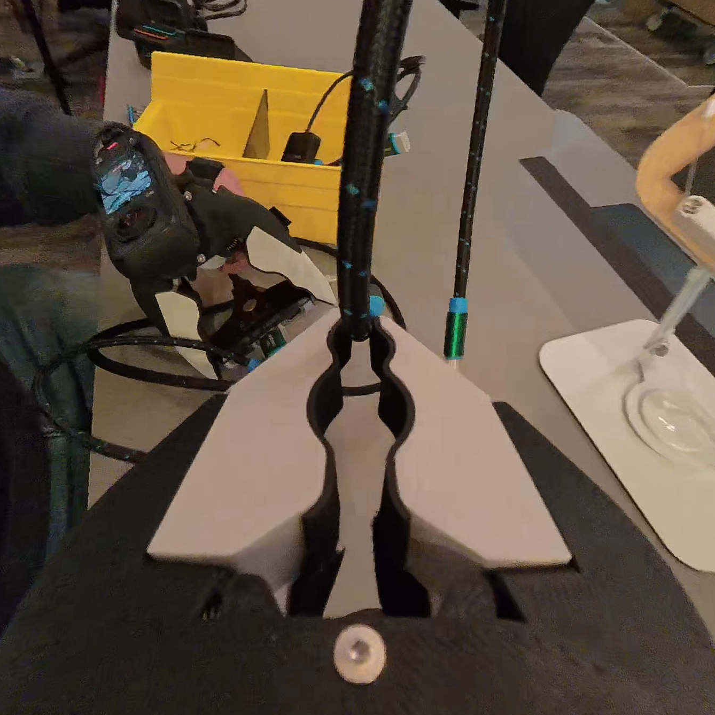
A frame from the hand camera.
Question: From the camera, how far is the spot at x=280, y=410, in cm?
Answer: 9.1

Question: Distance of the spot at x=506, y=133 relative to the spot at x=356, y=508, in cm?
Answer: 65.5

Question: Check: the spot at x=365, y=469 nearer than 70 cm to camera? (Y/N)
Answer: Y

